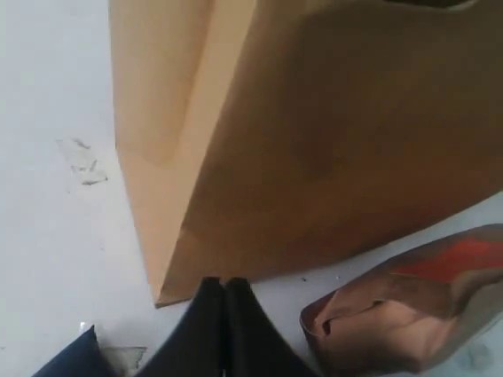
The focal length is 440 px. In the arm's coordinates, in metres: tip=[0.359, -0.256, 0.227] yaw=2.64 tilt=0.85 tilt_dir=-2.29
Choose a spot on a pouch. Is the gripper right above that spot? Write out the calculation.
Pouch: at (414, 310)
Where the gripper would land: (147, 372)
Gap right in the picture: about 0.118 m
Gap up in the picture: about 0.021 m
Picture right, in the arm's axes = (cos(yaw), sin(yaw)) = (cos(2.64), sin(2.64)) = (-0.877, 0.481)
Picture up, in the arm's axes = (-sin(yaw), cos(yaw)) = (-0.481, -0.877)
Move = gap right * picture right + gap up * picture up = 0.118 * (-0.877, 0.481) + 0.021 * (-0.481, -0.877) = (-0.114, 0.038) m
Target = tip + move = (0.359, -0.256) + (-0.114, 0.038) = (0.245, -0.218) m
Distance to move = sqrt((-0.114)^2 + 0.038^2) = 0.120 m
Lined up (within 0.02 m)? 0.120 >= 0.02, so no
